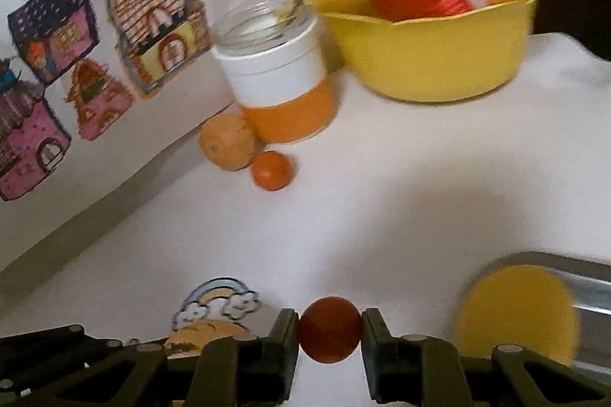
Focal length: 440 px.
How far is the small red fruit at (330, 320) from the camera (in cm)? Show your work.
True size: about 2.2 cm
Edges: (330, 296), (330, 363)
Size in pixels = 363 - 296 = 67 px
Distance = focal length * true size / size in pixels = 440 * 2.2 / 67 = 14.4 cm
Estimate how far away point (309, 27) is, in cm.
30.5
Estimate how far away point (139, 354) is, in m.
0.086
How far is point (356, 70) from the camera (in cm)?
35.9
